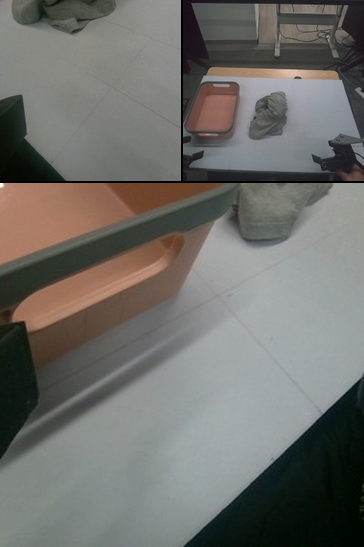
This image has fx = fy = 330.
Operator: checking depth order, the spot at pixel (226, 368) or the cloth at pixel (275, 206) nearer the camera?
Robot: spot at pixel (226, 368)
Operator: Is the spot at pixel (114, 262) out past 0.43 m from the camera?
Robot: no
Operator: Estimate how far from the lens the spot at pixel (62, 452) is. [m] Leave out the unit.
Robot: 0.163
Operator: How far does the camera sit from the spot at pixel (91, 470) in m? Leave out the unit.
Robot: 0.163
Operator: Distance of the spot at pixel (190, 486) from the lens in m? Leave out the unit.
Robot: 0.171
